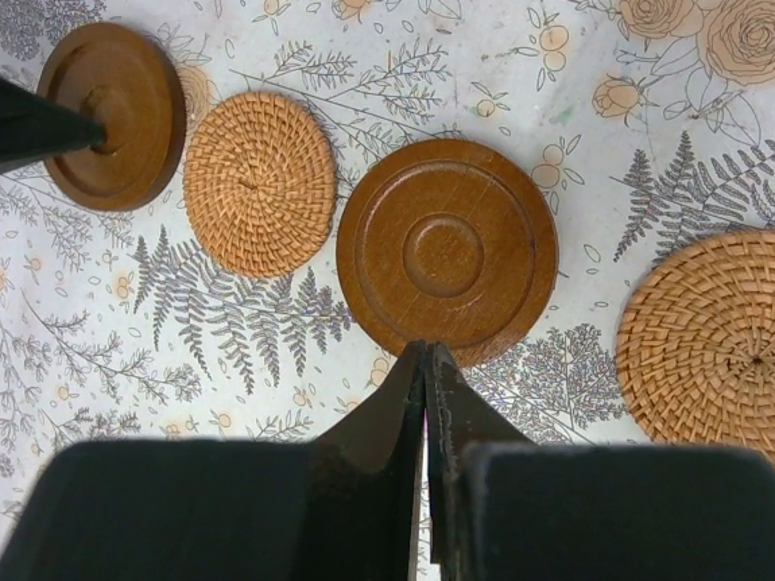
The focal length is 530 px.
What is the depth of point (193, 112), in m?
0.300
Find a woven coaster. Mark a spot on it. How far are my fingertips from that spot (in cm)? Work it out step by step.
Where the fingertips would meet: pixel (426, 352), depth: about 14.9 cm
Woven coaster: pixel (258, 185), depth: about 28.4 cm
Ahead = object depth - fingertip depth = 28.4 - 14.9 = 13.5 cm
Right of the fingertips: about -9.2 cm
Down from the fingertips: about -7.3 cm
Total distance = sqrt(ahead^2 + right^2 + down^2) = sqrt(13.5^2 + (-9.2)^2 + (-7.3)^2) = 17.9 cm
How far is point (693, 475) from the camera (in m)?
0.033
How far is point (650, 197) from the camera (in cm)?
22.8
